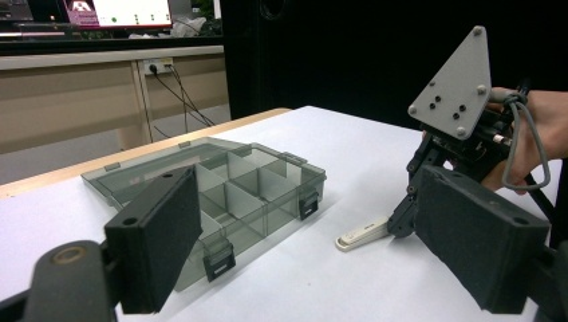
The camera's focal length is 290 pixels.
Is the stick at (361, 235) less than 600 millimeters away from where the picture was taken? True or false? true
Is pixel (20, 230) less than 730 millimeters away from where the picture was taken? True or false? true
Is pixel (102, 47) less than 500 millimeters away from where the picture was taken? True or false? false
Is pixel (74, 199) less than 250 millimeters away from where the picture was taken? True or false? false
